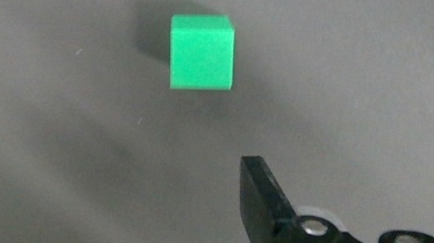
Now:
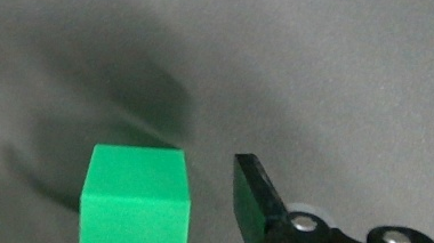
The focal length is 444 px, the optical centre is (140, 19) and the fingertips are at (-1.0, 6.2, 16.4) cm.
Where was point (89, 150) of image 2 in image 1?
[168, 20]
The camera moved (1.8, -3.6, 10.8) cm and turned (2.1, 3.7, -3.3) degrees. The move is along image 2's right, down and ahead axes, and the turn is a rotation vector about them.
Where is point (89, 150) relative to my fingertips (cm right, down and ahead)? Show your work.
Match in image 1: (168, 20)
Lens distortion: small
Without the rotation = (168, 20) rotated by (-2.1, -3.7, 3.3) degrees = (139, 37)
Disparity in y = 37 − 150 = -113 px
Pixels from centre = 37 − 19 = 18 px
Depth = (focal length × move down − pixels from centre × move ahead) ÷ disparity = (444 × (-3.6) − 18 × 10.8) ÷ (-113) = (-1598.4 − 194.4) ÷ (-113) = -1792.8 ÷ (-113) = 15.9 cm
Right of the camera = (x − centre x) × depth ÷ focal length = (89 − 140) × 15.9 ÷ 444 = -1.8 cm
Down from the camera = (y − centre y) × depth ÷ focal length = (150 − 19) × 15.9 ÷ 444 = 4.7 cm
From the fingertips = (right, down, depth) − fingertips = (-1.8, 4.7, 15.9) − (-1.0, 6.2, 16.4) = (-0.8, -1.5, -0.5) cm
Between the fingers? maybe
